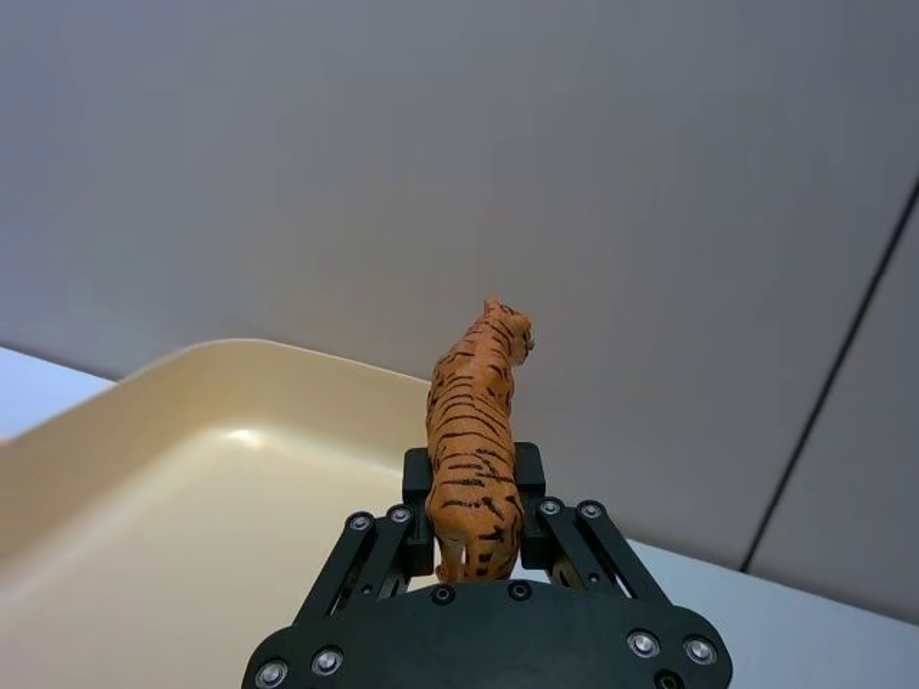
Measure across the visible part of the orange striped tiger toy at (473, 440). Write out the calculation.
Physical size ≈ 2.4 cm
Edges: (427, 438), (513, 443)
Size in the image = √((513 − 427)² + (443 − 438)²) = 86 px
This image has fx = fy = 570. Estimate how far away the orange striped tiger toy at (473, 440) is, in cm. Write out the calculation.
Distance from the camera = focal length × physical size / size in the image = 570 × 2.4 / 86 = 15.9 cm
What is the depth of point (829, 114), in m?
0.29
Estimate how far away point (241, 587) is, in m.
0.33
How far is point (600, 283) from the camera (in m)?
0.36
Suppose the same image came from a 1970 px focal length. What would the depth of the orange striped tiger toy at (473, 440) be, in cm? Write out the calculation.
Distance from the camera = focal length × physical size / size in the image = 1970 × 2.4 / 86 = 55.0 cm
